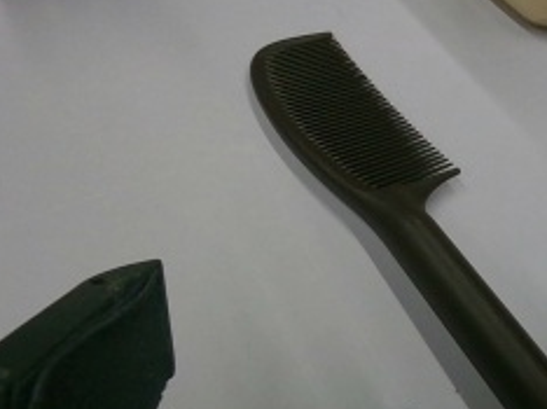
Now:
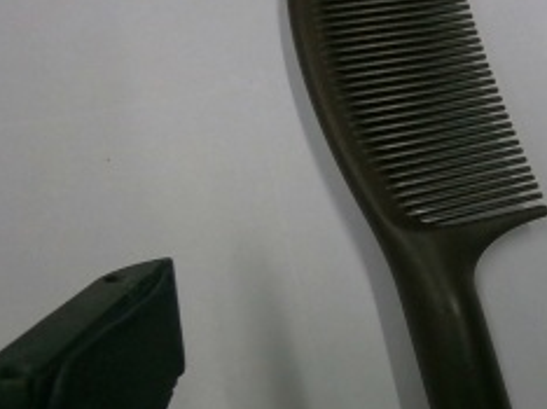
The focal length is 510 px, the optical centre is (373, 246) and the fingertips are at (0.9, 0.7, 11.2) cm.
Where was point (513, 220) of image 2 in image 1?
[440, 178]
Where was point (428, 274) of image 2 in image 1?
[392, 209]
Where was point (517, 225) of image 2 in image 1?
[444, 180]
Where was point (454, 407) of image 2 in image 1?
[440, 281]
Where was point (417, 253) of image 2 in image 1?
[380, 201]
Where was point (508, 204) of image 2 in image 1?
[432, 170]
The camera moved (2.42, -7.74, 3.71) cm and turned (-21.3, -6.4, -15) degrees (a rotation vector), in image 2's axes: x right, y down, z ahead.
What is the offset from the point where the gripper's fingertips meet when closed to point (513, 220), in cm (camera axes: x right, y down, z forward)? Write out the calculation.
Match in image 1: (440, 178)
Lens distortion: small
Corrected for the turn = (440, 178) rotated by (21.3, 6.4, 15) degrees = (557, -5)
Shift in y = -5 − 220 = -225 px
Pixels from centre = -5 − 246 = -251 px
Depth = (focal length × move down − pixels from centre × move ahead) / shift = (510 × (-7.74) − (-251) × 3.71) / (-225) = (-3947.4 − (-931.21)) / (-225) = -3016.19 / (-225) = 13.4 cm
Right of the camera = (x − centre x) × depth / focal length = (513 − 373) × 13.4 / 510 = 3.7 cm
Down from the camera = (y − centre y) × depth / focal length = (220 − 246) × 13.4 / 510 = -0.7 cm
Offset = (right, down, depth) − fingertips = (3.7, -0.7, 13.4) − (0.9, 0.7, 11.2) = (2.8, -1.4, 2.2) cm
Between the fingers? no
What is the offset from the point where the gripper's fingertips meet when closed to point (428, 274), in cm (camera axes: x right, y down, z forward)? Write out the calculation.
Match in image 1: (392, 209)
Lens distortion: small
Corrected for the turn = (392, 209) rotated by (21.3, 6.4, 15) degrees = (491, 19)
Shift in y = 19 − 274 = -255 px
Pixels from centre = 19 − 246 = -227 px
Depth = (focal length × move down − pixels from centre × move ahead) / shift = (510 × (-7.74) − (-227) × 3.71) / (-255) = (-3947.4 − (-842.17)) / (-255) = -3105.23 / (-255) = 12.2 cm
Right of the camera = (x − centre x) × depth / focal length = (428 − 373) × 12.2 / 510 = 1.3 cm
Down from the camera = (y − centre y) × depth / focal length = (274 − 246) × 12.2 / 510 = 0.7 cm
Offset = (right, down, depth) − fingertips = (1.3, 0.7, 12.2) − (0.9, 0.7, 11.2) = (0.4, 0.0, 1.0) cm
Between the fingers? maybe
